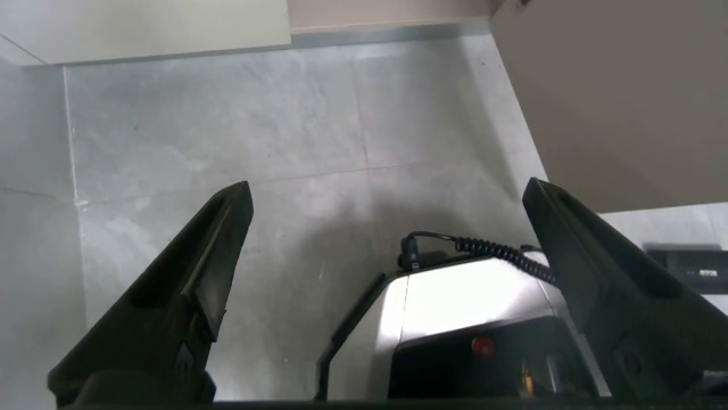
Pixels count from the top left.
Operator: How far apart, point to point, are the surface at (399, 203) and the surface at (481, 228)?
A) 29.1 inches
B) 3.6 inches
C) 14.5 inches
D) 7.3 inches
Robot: D) 7.3 inches
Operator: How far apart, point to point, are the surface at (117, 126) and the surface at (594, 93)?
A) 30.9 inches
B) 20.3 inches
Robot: A) 30.9 inches
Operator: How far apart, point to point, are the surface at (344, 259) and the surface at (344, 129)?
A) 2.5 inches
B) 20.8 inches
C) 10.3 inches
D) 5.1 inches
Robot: C) 10.3 inches
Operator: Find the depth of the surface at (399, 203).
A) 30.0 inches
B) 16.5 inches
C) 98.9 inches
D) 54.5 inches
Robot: A) 30.0 inches
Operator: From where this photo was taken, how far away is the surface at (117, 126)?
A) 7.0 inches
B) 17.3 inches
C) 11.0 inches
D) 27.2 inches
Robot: D) 27.2 inches
